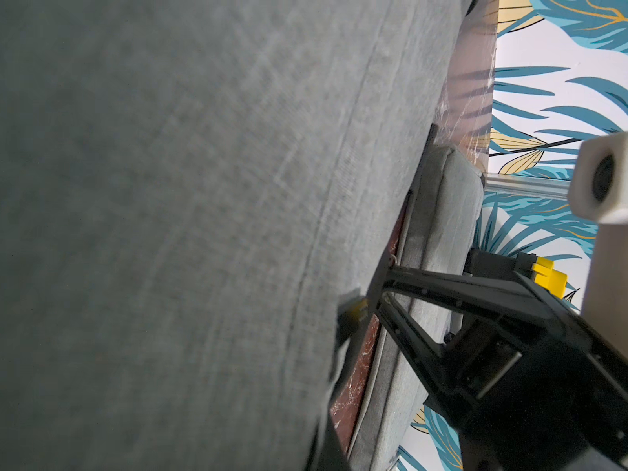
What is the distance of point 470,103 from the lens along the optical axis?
377mm

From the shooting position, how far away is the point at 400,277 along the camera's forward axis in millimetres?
142

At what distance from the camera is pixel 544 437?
0.109 metres

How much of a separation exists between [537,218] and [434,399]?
799 mm

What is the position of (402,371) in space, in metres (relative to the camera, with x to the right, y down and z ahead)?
(0.091, 0.134, 0.286)

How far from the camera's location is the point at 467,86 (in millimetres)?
347

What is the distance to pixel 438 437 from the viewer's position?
0.661 meters

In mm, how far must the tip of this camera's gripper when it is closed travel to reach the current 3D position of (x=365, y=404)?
250

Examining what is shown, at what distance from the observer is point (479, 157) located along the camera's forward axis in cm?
54.3

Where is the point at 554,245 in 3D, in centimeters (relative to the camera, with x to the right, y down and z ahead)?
(58.9, 2.4, 69.5)

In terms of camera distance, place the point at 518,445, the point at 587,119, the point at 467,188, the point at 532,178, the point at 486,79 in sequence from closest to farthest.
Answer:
the point at 518,445 → the point at 467,188 → the point at 486,79 → the point at 587,119 → the point at 532,178

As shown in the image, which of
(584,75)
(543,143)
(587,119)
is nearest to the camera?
(584,75)

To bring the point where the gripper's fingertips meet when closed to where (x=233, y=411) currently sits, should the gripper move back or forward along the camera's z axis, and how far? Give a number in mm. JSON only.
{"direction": "back", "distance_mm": 32}

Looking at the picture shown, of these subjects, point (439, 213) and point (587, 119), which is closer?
point (439, 213)

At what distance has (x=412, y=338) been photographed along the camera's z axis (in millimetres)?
145

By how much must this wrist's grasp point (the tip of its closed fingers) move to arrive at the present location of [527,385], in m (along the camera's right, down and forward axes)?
(0.095, 0.008, 0.021)

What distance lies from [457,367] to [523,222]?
77.7 centimetres

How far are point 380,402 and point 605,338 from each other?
8.60 inches

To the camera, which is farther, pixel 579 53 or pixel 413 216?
pixel 579 53

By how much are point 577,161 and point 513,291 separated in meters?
0.060

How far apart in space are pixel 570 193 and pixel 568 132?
0.629m

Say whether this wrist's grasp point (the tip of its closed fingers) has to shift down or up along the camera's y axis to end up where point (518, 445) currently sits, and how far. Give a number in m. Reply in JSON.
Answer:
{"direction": "down", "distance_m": 0.029}

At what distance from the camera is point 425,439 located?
671 mm

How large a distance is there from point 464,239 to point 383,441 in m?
0.258

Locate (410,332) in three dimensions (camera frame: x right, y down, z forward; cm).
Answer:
(5.2, 4.9, 14.8)

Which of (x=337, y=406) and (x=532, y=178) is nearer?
(x=337, y=406)

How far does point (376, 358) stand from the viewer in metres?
0.297
